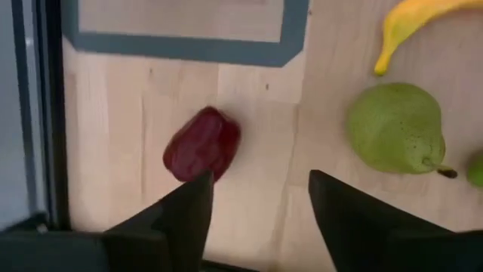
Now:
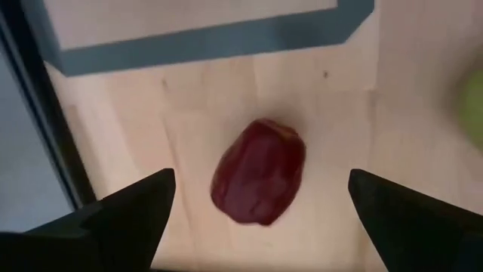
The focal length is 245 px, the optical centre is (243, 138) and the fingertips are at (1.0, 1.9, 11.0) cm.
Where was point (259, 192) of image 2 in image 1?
[198, 153]
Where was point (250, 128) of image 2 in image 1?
[203, 110]
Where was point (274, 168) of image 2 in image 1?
[213, 138]
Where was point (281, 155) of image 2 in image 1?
[221, 131]
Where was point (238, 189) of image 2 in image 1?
[183, 150]
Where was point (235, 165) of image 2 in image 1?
[185, 134]
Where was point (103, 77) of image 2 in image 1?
[105, 57]
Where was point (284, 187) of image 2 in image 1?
[218, 153]
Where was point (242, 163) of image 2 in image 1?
[191, 133]
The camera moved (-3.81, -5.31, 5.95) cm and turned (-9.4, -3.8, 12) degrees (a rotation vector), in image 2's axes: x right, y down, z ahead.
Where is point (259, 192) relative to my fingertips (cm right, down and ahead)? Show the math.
In image 1: (198, 153)
Lens distortion: small
Without the rotation = (198, 153) rotated by (9.4, 3.8, -12) degrees = (214, 120)
Parallax in y = 120 - 192 = -72 px
Pixels from centre = 120 - 138 = -18 px
Depth = (focal length * move down - pixels from centre * move ahead) / parallax = (245 * (-5.31) - (-18) * 5.95) / (-72) = (-1300.95 - (-107.1)) / (-72) = -1193.85 / (-72) = 16.6 cm
Right of the camera = (x - centre x) * depth / focal length = (259 - 243) * 16.6 / 245 = 1.1 cm
Down from the camera = (y - centre y) * depth / focal length = (192 - 138) * 16.6 / 245 = 3.7 cm
From the fingertips = (right, down, depth) - fingertips = (1.1, 3.7, 16.6) - (1.0, 1.9, 11.0) = (0.1, 1.8, 5.6) cm
Is that point where the fingertips would close? no
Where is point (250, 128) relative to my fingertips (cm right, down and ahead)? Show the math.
In image 1: (203, 110)
Lens distortion: small
Without the rotation = (203, 110) rotated by (9.4, 3.8, -12) degrees = (209, 76)
Parallax in y = 76 - 128 = -52 px
Pixels from centre = 76 - 138 = -62 px
Depth = (focal length * move down - pixels from centre * move ahead) / parallax = (245 * (-5.31) - (-62) * 5.95) / (-52) = (-1300.95 - (-368.9)) / (-52) = -932.05 / (-52) = 17.9 cm
Right of the camera = (x - centre x) * depth / focal length = (250 - 243) * 17.9 / 245 = 0.5 cm
Down from the camera = (y - centre y) * depth / focal length = (128 - 138) * 17.9 / 245 = -0.7 cm
From the fingertips = (right, down, depth) - fingertips = (0.5, -0.7, 17.9) - (1.0, 1.9, 11.0) = (-0.5, -2.6, 6.9) cm
Is that point where the fingertips would close? no
